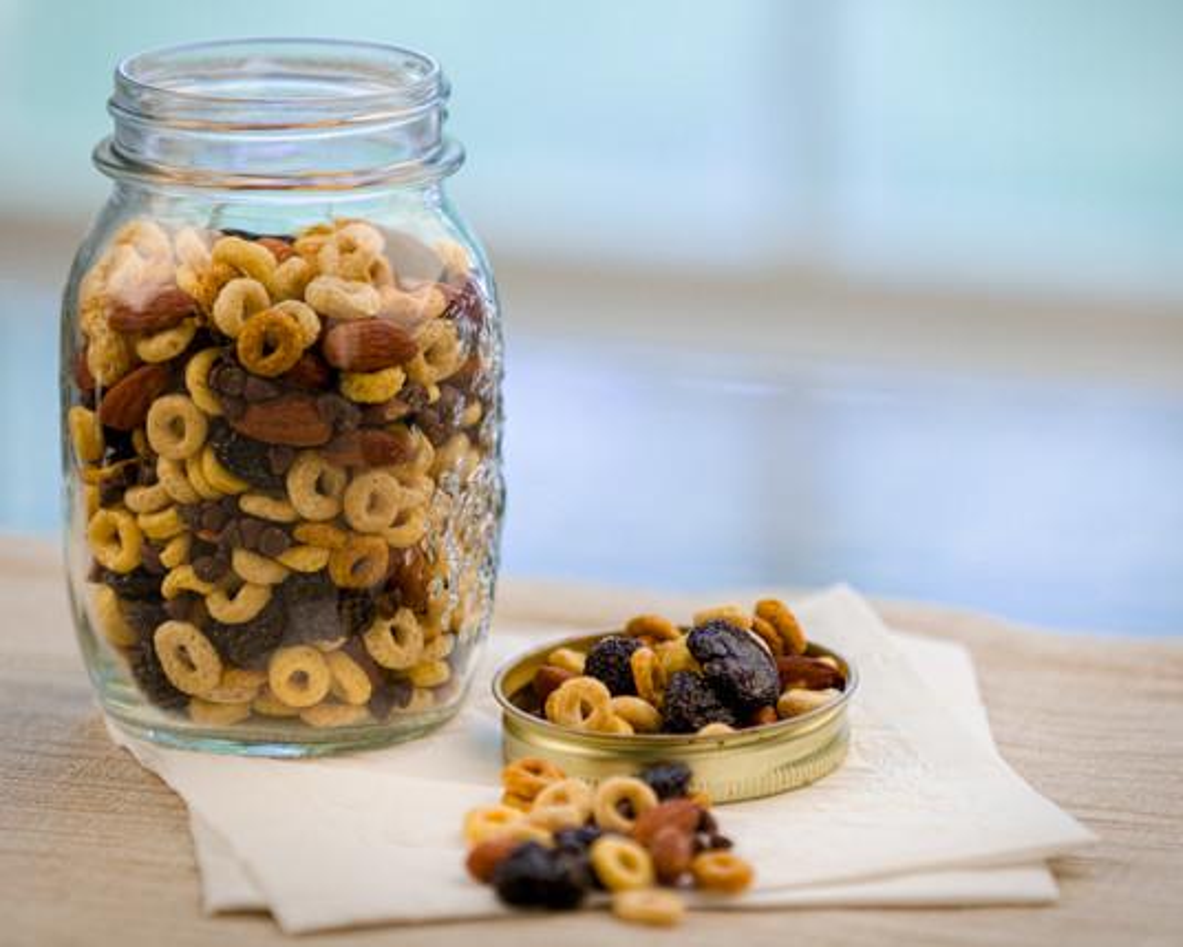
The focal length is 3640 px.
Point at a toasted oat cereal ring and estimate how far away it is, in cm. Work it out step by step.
Position in the image: (188, 658)
Edges: (164, 623), (210, 689)
Apparent size = √((210 - 164)² + (689 - 623)²) = 80 px
Actual size ≈ 1.5 cm
Depth = focal length · actual size / apparent size = 3640 · 1.5 / 80 = 68.2 cm
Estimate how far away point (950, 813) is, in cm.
66.8
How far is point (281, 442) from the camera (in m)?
0.674
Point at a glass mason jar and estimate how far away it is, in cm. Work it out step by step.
Position in the image: (281, 405)
Edges: (281, 40), (281, 749)
Apparent size = 749 - 40 = 709 px
Actual size ≈ 13.4 cm
Depth = focal length · actual size / apparent size = 3640 · 13.4 / 709 = 68.8 cm
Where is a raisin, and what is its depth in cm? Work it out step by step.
Position in the image: (539, 879)
Edges: (493, 873), (588, 886)
Apparent size = √((588 - 493)² + (886 - 873)²) = 96 px
Actual size ≈ 1.6 cm
Depth = focal length · actual size / apparent size = 3640 · 1.6 / 96 = 60.7 cm
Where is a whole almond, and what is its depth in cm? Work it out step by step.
Position in the image: (285, 422)
Edges: (232, 420), (332, 427)
Apparent size = √((332 - 232)² + (427 - 420)²) = 100 px
Actual size ≈ 1.8 cm
Depth = focal length · actual size / apparent size = 3640 · 1.8 / 100 = 65.5 cm
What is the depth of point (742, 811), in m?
0.672
